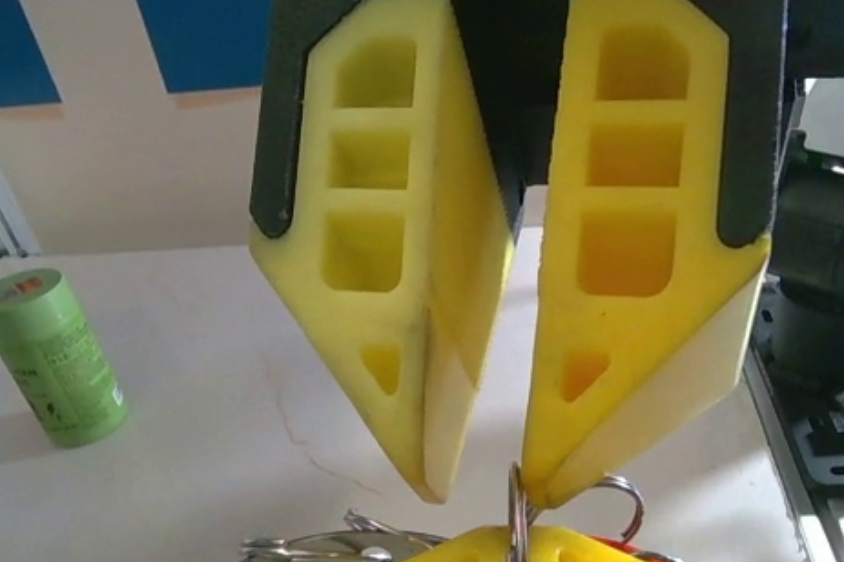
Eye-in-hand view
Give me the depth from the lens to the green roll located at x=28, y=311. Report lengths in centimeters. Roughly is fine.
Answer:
approx. 41 centimetres
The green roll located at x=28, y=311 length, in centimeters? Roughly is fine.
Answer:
approx. 11 centimetres
